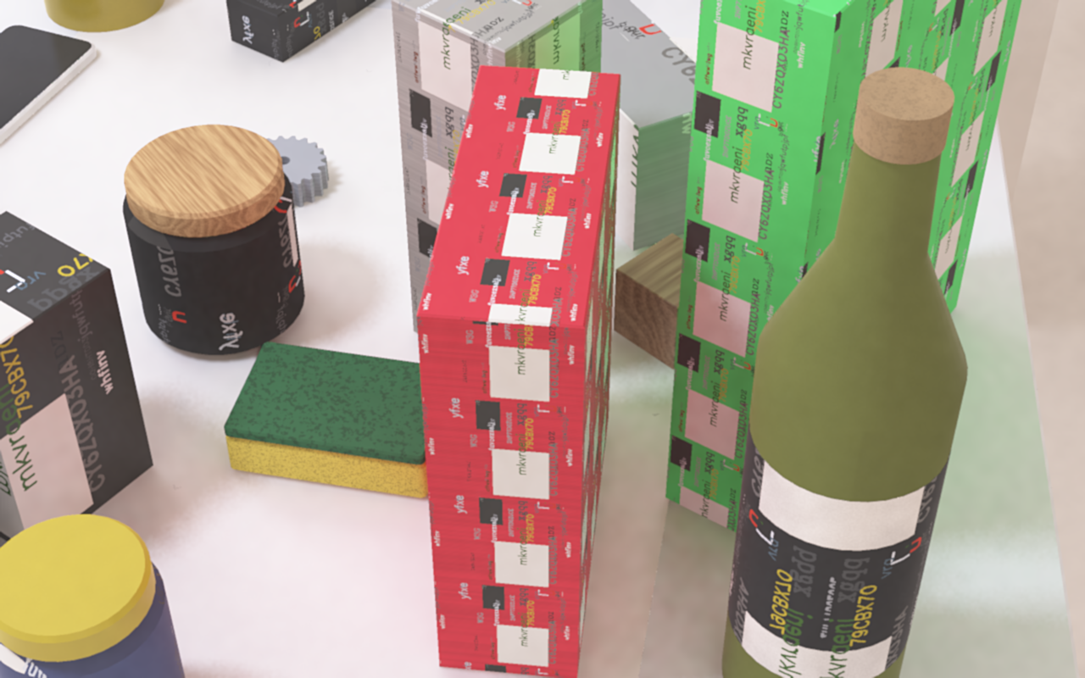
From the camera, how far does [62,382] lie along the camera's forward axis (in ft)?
2.502

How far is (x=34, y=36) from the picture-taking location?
111.6 cm

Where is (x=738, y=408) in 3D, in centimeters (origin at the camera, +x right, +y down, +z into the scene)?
(8.6, 3.0, 75.9)

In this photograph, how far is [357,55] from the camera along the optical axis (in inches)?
43.87

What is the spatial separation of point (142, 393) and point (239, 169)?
0.125 m

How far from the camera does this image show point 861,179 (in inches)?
22.14

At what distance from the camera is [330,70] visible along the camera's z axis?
1101mm

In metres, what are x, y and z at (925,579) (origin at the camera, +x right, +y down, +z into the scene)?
(0.176, 0.110, 0.790)

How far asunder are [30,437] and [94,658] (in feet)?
0.478

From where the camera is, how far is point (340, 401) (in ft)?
2.735

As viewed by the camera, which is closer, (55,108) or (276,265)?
(276,265)

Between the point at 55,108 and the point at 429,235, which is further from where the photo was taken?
the point at 55,108

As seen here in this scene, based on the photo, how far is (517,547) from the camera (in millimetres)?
693

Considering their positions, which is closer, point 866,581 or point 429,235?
point 866,581

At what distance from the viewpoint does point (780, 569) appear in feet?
2.172

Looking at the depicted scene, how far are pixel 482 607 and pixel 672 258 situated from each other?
0.819 ft

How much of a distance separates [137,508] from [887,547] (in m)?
0.369

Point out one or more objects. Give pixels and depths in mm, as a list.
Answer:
- box (520, 368): 626 mm
- bottle (852, 416): 598 mm
